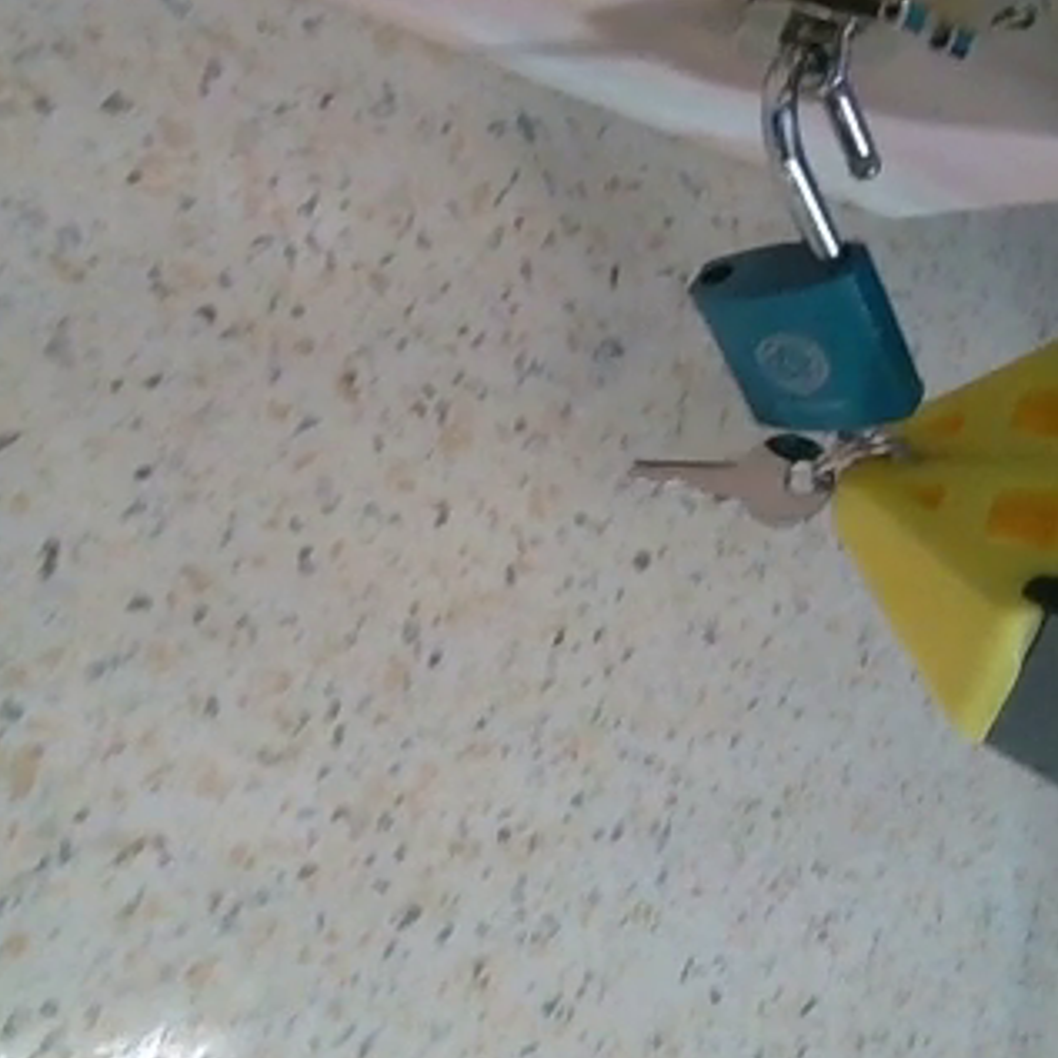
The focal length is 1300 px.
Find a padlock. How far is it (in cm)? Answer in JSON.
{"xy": [806, 328], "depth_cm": 16.7}
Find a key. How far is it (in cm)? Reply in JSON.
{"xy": [775, 482], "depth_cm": 18.7}
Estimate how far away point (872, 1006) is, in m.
0.288
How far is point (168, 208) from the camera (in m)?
0.158
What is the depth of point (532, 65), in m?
0.191
